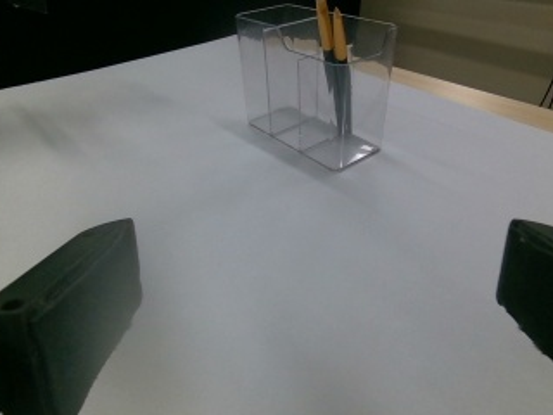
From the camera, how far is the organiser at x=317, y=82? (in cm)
Estimated at 26.8 cm.
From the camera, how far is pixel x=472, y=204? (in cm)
Estimated at 25.6 cm.
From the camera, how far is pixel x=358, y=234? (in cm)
Estimated at 24.0 cm.
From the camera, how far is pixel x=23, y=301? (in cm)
Estimated at 5.2 cm.
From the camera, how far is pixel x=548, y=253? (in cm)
Estimated at 7.1 cm.
